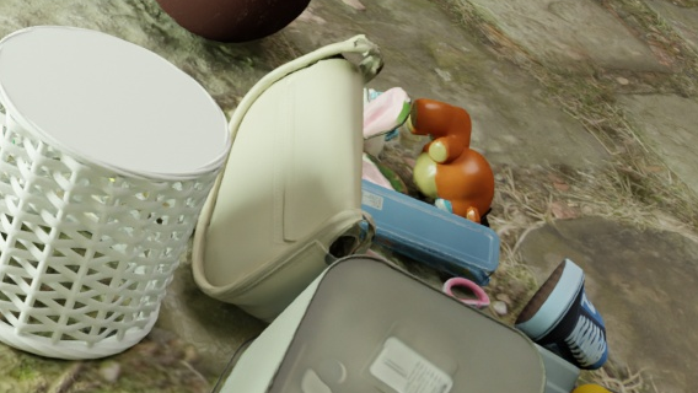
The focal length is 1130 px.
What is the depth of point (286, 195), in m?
0.947
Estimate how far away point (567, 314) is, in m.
1.075
